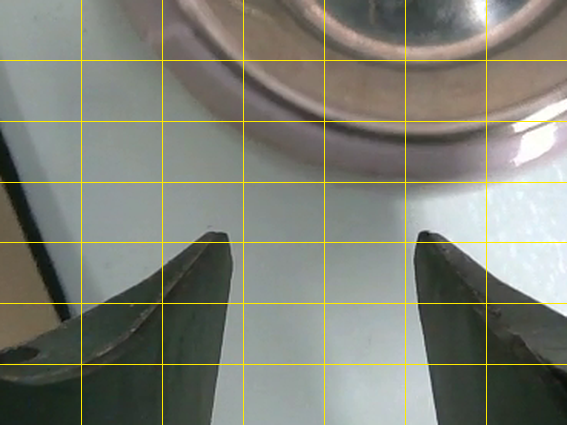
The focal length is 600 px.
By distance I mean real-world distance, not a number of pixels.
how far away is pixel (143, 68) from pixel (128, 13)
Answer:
1.7 cm
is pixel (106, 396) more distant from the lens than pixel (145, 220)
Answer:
no
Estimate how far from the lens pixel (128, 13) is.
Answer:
17.9 cm
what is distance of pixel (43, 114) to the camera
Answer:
19.1 cm
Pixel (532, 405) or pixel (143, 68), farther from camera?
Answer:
pixel (143, 68)
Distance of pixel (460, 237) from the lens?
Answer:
18.0 cm
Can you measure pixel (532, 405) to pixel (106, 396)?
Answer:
4.9 cm
